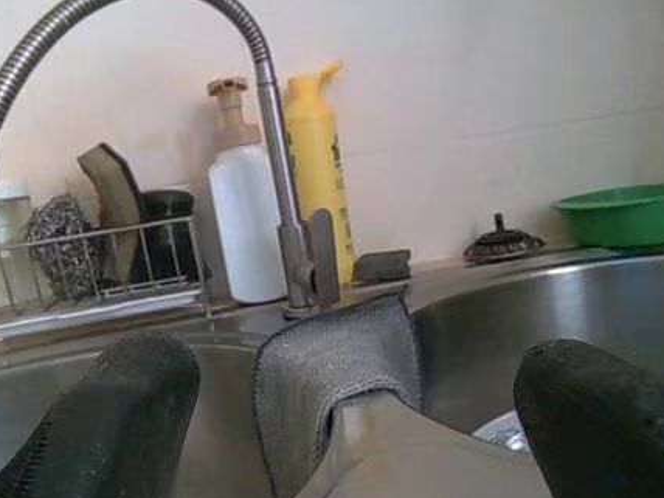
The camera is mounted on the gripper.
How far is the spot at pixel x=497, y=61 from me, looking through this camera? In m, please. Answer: 0.628 m
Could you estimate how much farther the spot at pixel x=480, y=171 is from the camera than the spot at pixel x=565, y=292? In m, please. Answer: 0.106 m
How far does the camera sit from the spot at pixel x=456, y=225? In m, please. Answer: 0.637 m
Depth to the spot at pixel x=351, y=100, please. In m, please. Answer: 0.606 m
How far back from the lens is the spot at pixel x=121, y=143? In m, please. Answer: 0.585 m
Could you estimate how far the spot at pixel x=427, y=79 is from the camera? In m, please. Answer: 0.618 m
